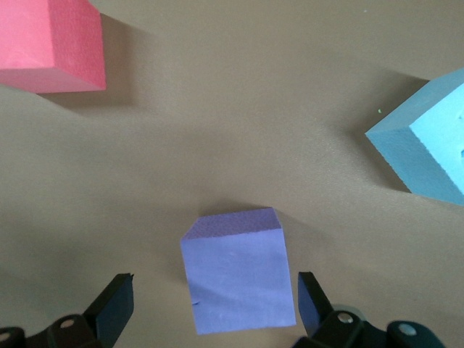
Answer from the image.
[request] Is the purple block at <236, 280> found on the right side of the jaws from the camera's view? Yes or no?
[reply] yes
